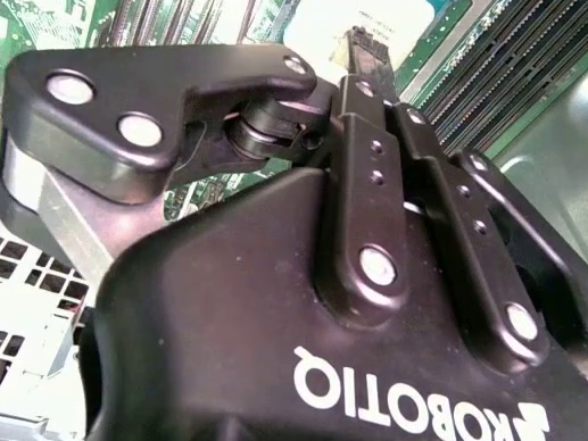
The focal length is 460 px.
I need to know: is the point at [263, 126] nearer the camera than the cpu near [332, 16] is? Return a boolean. true
